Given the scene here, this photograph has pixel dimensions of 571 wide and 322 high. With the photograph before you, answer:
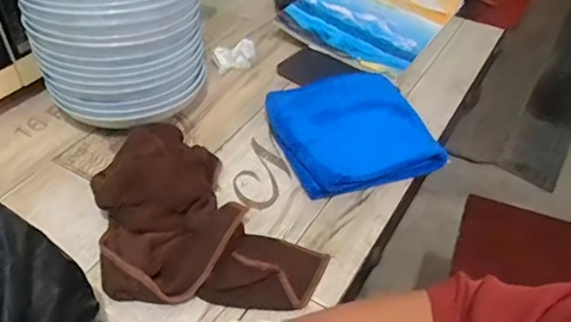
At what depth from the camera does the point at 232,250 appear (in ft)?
1.62

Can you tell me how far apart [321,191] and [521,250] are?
633 millimetres

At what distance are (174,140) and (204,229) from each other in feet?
0.38

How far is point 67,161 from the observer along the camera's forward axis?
1.949 ft

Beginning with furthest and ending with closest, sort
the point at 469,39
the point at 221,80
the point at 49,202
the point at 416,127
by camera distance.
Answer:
the point at 469,39, the point at 221,80, the point at 416,127, the point at 49,202

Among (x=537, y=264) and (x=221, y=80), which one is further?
(x=537, y=264)

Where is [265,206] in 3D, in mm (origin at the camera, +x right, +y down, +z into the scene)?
(-21, 48, 541)

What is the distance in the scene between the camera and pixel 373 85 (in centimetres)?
65.6

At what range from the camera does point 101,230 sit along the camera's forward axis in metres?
0.52

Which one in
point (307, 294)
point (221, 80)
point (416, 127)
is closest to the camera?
point (307, 294)

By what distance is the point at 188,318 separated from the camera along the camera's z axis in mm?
450

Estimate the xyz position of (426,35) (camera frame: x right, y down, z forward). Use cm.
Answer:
(23.6, -21.0, 85.6)

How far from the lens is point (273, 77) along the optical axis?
0.72m

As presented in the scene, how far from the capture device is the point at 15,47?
61.2cm

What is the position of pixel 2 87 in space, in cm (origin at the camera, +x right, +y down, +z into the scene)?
(-34.9, -9.1, 62.8)

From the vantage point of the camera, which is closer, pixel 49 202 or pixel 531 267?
pixel 49 202

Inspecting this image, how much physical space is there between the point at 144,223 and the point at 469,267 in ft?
2.55

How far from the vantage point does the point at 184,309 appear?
454mm

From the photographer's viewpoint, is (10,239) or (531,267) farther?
(531,267)

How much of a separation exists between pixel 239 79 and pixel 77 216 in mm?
301

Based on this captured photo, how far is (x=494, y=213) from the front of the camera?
3.119 ft

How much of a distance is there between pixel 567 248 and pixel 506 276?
148 millimetres

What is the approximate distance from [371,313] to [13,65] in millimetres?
527
